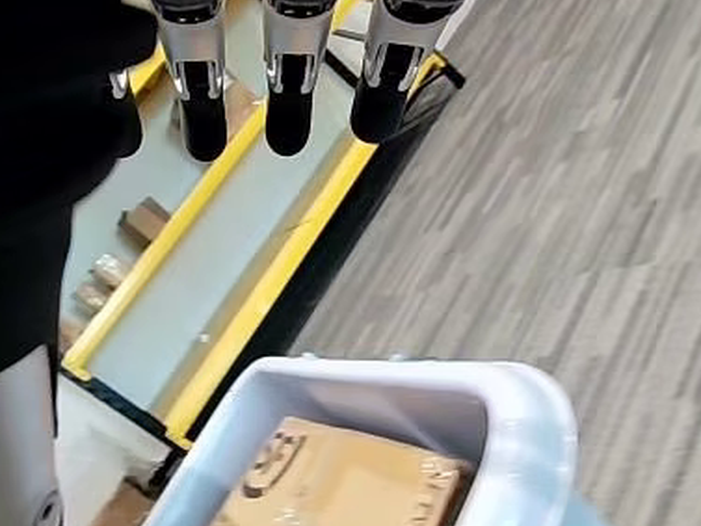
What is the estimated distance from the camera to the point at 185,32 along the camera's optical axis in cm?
13.5

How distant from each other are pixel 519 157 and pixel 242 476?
1.03 m

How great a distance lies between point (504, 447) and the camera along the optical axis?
0.737 ft

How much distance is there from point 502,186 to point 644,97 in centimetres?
29.8

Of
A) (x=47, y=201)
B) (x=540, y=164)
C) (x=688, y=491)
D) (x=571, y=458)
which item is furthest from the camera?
(x=540, y=164)

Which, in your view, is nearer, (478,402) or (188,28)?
(188,28)

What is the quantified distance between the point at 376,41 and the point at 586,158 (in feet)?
3.54

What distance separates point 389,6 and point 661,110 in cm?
107.7

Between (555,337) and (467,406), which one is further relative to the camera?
(555,337)

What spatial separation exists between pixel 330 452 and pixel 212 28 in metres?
0.34

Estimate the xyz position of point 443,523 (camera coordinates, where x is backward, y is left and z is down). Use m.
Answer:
(-0.296, -0.044, 0.126)

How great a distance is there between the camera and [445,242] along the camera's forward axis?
1341 mm

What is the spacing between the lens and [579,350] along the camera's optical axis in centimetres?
85.8

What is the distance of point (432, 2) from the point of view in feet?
0.38

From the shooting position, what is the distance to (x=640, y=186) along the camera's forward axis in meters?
0.98

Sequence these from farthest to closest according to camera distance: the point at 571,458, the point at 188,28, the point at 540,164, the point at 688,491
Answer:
the point at 540,164, the point at 688,491, the point at 571,458, the point at 188,28

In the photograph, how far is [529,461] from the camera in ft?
0.71

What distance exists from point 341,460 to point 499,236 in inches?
33.88

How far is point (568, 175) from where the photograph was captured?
1143 mm

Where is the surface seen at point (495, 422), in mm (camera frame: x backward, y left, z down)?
(-237, -55, 61)

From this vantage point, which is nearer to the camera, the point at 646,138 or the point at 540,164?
the point at 646,138

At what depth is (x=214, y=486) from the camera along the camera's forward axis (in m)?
0.49

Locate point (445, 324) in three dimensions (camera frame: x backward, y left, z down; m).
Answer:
(-1.142, -0.175, 0.115)
